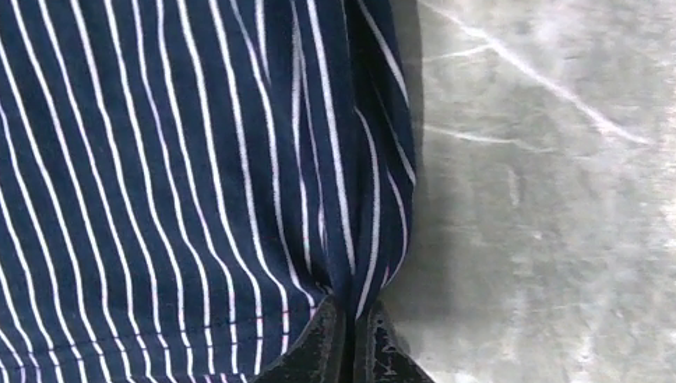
Question: Is the striped underwear at [74, 139] further away from the camera than point [675, 196]?
[A] No
[B] Yes
Answer: B

Question: What's the camera's distance to point [380, 136]?
[A] 129 millimeters
[B] 29 millimeters
[C] 270 millimeters
[D] 62 millimeters
Answer: A

Question: So how far away from us is point [354, 213] in this picture?
[A] 131 millimeters
[B] 270 millimeters
Answer: A

Question: What's the distance from my viewpoint to point [625, 123]?
[A] 59 millimeters
[B] 472 millimeters
[C] 236 millimeters
[D] 118 millimeters
Answer: D

Question: What is the distance between the striped underwear at [74, 139] and point [354, 213], measured point to point?
[A] 70 millimeters
[B] 45 millimeters
Answer: A

Question: Please estimate how far point [380, 136] lies from point [591, 210].
[A] 25 millimeters
[B] 92 millimeters
[C] 48 millimeters
Answer: C

Question: Between point [120, 263] and point [10, 382], which is nearer the lens?
[A] point [120, 263]
[B] point [10, 382]
Answer: A

Question: How far does the camera sit from point [591, 210]?
[A] 261 millimeters
[B] 62 millimeters
[C] 127 millimeters
Answer: C

